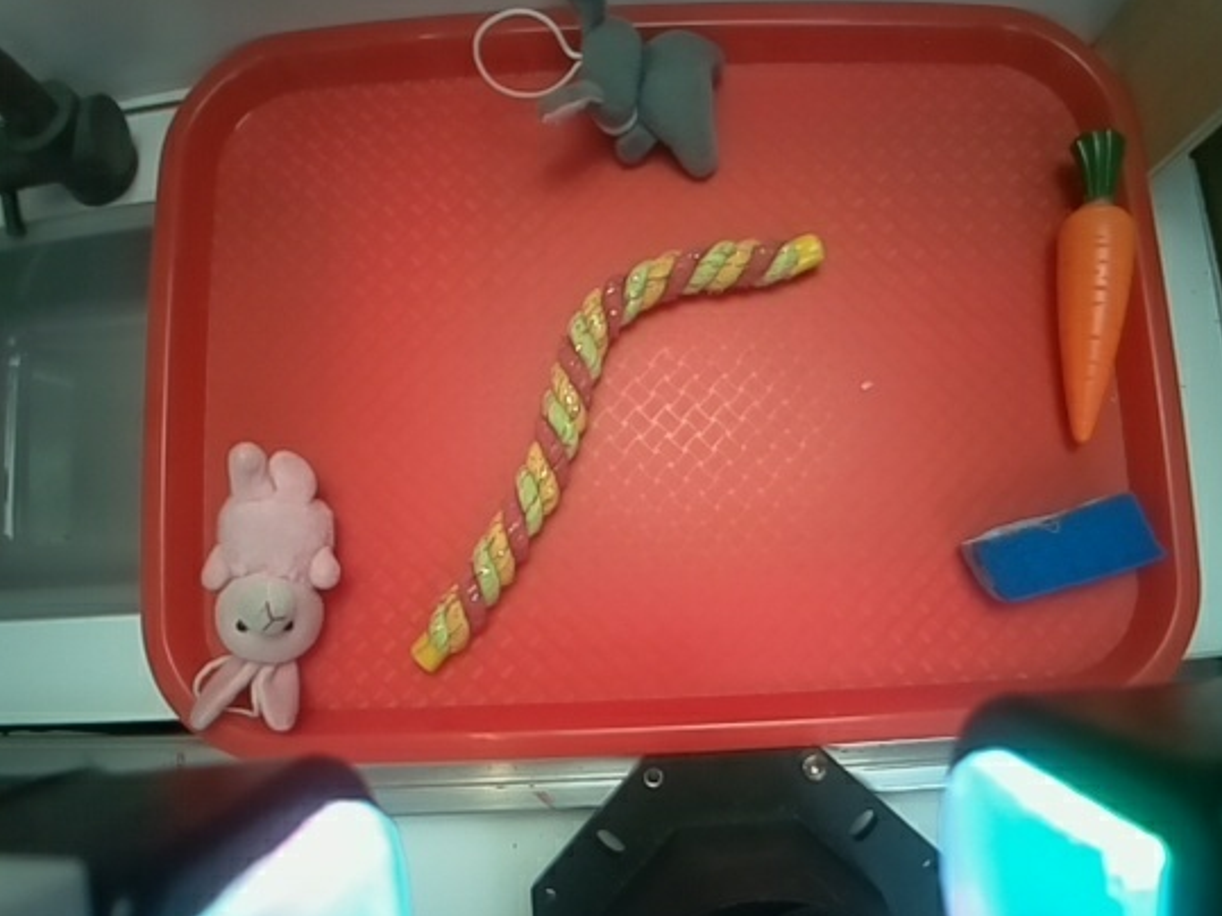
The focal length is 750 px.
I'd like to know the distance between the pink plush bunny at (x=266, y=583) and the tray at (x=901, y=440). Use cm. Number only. 24.7
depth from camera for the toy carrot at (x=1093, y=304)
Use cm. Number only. 28.2
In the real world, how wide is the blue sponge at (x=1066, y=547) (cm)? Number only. 2.8
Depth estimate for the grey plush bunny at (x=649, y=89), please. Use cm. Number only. 28.5
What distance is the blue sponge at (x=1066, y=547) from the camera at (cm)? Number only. 27.7
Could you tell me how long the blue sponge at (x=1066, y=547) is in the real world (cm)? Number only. 7.1
